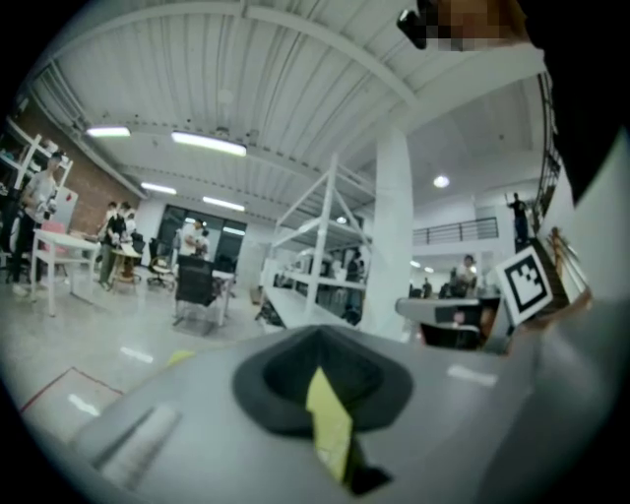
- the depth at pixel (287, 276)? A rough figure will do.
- approx. 139 centimeters
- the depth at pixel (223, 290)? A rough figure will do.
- approx. 194 centimeters
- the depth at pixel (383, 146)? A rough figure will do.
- approx. 121 centimeters
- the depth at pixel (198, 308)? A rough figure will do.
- approx. 217 centimeters
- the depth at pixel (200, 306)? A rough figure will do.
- approx. 229 centimeters
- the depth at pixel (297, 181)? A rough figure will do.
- approx. 301 centimeters
